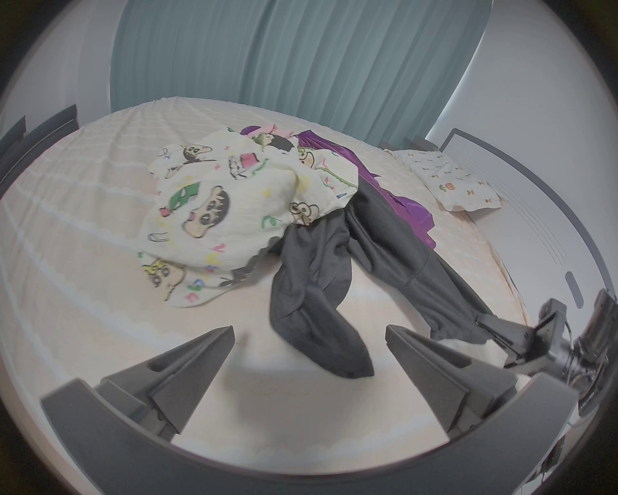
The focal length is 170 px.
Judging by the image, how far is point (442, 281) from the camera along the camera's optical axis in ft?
0.52

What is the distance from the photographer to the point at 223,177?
0.469 ft

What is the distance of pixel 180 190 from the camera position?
146mm

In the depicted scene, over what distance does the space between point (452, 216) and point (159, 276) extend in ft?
3.05

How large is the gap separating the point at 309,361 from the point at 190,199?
7.08 inches

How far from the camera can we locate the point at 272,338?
128 millimetres

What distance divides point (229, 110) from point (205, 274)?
86.8 centimetres

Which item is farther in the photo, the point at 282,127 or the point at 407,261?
the point at 282,127

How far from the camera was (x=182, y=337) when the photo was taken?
0.10 metres

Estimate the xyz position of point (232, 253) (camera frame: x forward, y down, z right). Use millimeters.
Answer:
(113, 4, -54)

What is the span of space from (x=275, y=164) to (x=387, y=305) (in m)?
0.20

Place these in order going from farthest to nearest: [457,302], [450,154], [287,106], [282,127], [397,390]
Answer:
[287,106], [450,154], [282,127], [457,302], [397,390]

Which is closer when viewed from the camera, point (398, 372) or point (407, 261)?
point (398, 372)

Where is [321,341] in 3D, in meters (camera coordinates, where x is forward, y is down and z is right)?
(0.130, 0.080, 0.011)

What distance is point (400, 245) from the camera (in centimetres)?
18.3

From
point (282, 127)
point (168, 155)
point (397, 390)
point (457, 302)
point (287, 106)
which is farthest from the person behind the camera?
point (287, 106)

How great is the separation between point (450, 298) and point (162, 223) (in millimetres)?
309

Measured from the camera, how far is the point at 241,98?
3.323 feet

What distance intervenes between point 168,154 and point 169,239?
195mm

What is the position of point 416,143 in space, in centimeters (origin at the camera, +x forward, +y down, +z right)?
(115.0, -90.8, 93.9)

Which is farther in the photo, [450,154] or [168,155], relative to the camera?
[450,154]

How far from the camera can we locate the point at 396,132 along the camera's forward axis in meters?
1.22

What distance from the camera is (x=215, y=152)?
0.18m
